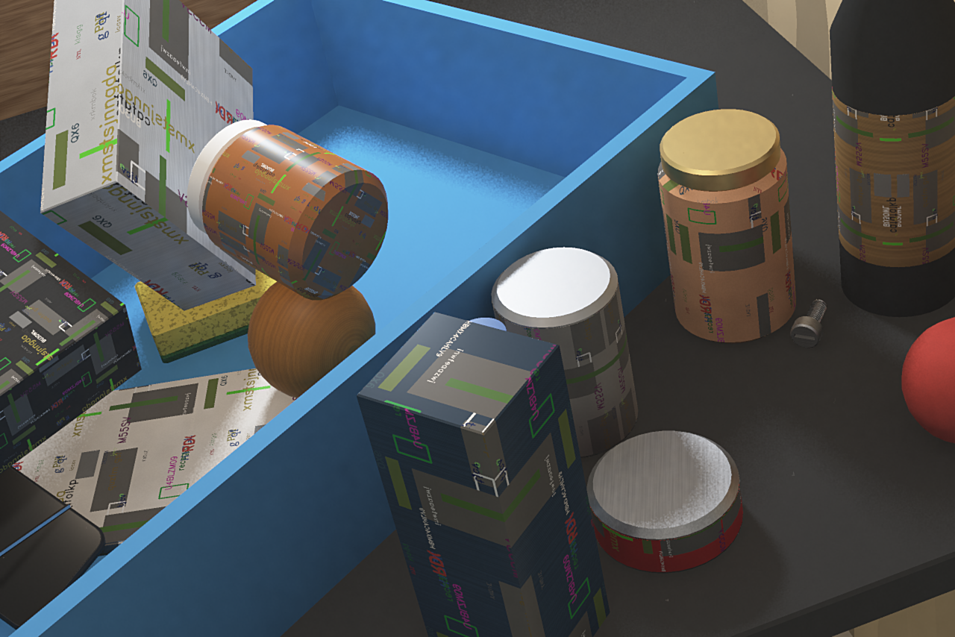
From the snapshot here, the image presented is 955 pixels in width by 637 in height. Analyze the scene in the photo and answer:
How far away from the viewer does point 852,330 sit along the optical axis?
3.283ft

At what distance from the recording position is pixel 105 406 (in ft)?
3.47

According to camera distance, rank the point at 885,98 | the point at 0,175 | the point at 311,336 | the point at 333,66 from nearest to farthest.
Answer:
the point at 885,98 < the point at 311,336 < the point at 0,175 < the point at 333,66

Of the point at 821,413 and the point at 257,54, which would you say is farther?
the point at 257,54

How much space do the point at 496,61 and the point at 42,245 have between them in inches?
14.62

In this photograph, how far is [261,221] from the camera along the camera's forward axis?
0.94 m

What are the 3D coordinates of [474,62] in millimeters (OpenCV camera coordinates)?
(-2, -192, 1185)

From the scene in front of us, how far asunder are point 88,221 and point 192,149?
0.10 meters

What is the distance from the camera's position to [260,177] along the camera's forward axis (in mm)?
943

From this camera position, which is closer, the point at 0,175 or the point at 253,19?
the point at 0,175

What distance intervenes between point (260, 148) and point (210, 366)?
0.19 m

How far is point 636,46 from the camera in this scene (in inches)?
52.51

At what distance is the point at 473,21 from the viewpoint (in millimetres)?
1162

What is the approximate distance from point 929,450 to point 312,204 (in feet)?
1.26

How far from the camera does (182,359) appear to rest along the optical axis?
3.599 feet

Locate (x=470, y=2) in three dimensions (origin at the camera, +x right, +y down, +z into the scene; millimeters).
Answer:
(-7, -291, 1453)

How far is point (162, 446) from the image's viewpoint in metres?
1.01
